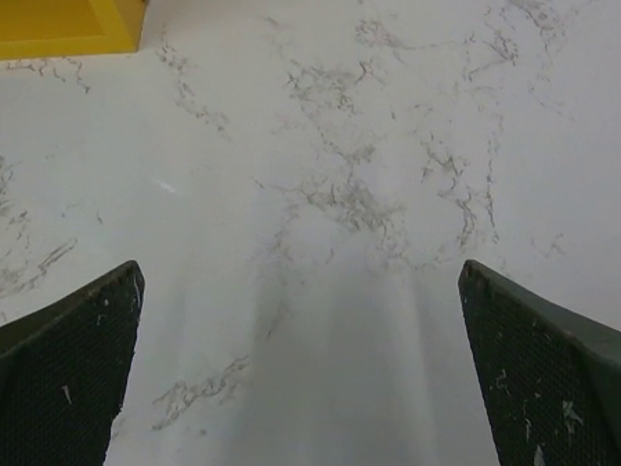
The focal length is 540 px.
1. Which object lies further away from the lens, pixel (372, 451) or pixel (174, 173)?
pixel (174, 173)
2. Find the depth of pixel (526, 181). In millimeters, please.
231
3. how far away is pixel (108, 6) from the camera in this shot
In millimeters, please.
249
4. Check whether the distance from the camera to pixel (69, 282) exceeds 400 mm. Write 1 for yes and 0 for no.
0
